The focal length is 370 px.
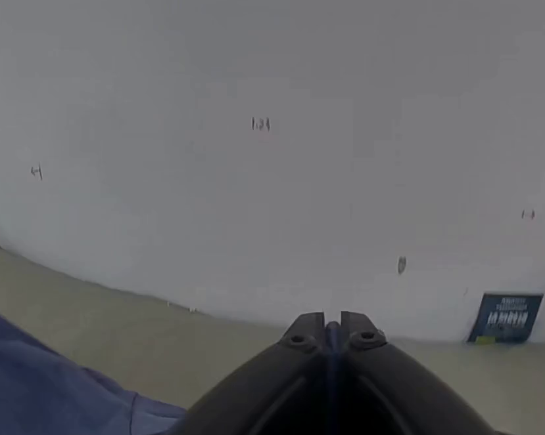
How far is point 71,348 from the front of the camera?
28.41 inches

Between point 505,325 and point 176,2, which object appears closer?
point 176,2

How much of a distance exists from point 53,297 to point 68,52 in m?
0.603

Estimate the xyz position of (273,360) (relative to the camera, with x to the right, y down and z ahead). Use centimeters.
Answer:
(0.0, 3.5, 8.9)

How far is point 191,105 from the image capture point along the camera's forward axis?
0.748m

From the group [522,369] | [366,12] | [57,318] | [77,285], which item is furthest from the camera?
[77,285]

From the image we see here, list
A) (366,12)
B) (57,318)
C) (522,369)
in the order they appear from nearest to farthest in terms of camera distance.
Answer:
1. (366,12)
2. (522,369)
3. (57,318)

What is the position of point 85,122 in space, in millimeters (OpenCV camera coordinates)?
(-460, -212, 821)

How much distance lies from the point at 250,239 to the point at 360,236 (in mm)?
242

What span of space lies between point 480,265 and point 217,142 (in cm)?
64.6

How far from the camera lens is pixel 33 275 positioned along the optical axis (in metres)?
0.935

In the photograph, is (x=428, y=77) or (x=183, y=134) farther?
(x=183, y=134)

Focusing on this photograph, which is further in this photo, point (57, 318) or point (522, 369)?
point (57, 318)

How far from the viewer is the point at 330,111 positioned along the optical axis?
696 mm

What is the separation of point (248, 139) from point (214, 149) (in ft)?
0.259

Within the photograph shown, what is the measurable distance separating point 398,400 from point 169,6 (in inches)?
31.66

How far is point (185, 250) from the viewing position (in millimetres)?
882

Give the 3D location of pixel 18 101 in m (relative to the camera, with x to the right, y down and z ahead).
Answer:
(-0.711, -0.283, 0.851)

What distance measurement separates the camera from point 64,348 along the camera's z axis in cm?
71.6

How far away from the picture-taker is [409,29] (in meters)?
0.601

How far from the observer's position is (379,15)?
1.976ft

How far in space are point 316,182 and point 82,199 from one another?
60.5 centimetres

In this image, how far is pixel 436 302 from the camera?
81.6 centimetres
